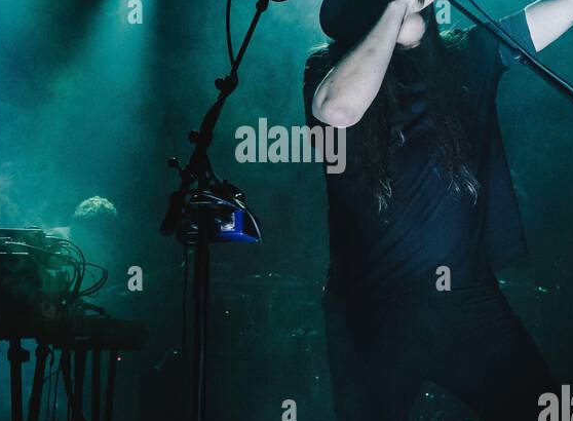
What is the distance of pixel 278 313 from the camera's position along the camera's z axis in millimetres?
6074

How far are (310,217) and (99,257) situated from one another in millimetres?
2775

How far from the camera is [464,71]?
8.56ft

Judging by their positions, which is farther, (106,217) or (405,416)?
(106,217)

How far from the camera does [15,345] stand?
3.72m

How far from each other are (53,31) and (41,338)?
5678 mm

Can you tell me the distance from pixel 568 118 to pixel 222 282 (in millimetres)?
5088

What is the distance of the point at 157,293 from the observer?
7.07m

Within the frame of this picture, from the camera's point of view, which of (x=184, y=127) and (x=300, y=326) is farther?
(x=184, y=127)

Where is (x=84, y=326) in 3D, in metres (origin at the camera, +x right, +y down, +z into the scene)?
(-0.89, 0.51, 3.89)

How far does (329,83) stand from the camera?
2265mm

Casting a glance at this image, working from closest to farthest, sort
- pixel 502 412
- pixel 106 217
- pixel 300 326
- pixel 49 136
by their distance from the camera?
1. pixel 502 412
2. pixel 300 326
3. pixel 106 217
4. pixel 49 136

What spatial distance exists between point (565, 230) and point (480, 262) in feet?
24.4

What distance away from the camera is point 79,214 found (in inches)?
288

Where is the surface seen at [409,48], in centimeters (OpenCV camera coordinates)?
(37, -48, 260)

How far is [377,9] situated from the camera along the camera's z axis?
2.57 metres

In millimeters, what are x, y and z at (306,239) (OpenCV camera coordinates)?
(215, 311, 9366)

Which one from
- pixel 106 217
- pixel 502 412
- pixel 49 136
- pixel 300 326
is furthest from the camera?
pixel 49 136

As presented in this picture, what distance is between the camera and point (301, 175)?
9.41 m

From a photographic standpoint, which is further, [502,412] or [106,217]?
[106,217]

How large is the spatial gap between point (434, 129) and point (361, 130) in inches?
8.2

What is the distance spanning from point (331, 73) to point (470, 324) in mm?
755

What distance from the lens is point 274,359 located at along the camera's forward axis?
5970 millimetres
